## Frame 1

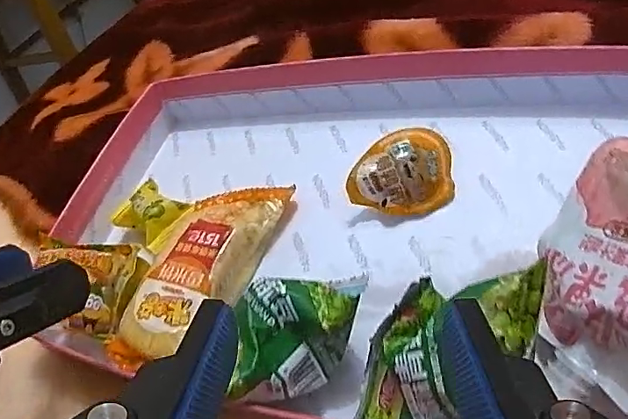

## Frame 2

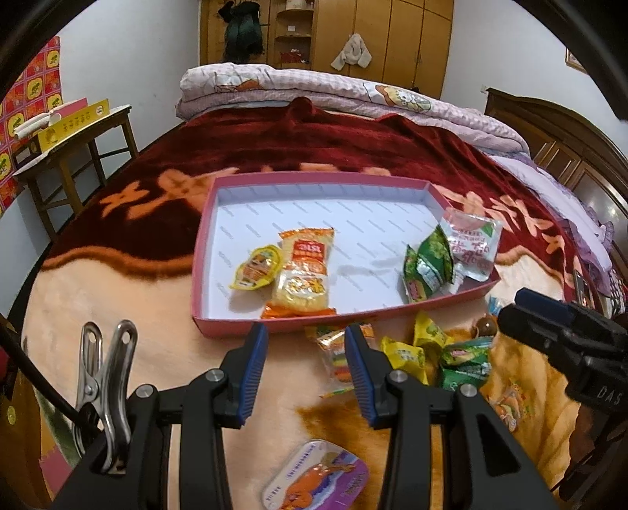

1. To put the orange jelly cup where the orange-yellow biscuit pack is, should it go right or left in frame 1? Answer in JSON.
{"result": "left"}
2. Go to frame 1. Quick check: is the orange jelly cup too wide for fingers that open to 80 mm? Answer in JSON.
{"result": false}
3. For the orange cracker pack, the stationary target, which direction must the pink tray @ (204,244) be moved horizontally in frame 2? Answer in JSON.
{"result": "right"}
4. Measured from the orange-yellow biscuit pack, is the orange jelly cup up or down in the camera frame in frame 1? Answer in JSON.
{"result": "up"}
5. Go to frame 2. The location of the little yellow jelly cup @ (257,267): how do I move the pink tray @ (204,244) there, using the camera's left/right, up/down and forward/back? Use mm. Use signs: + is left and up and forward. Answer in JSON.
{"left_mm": -48, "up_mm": -20, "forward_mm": -10}
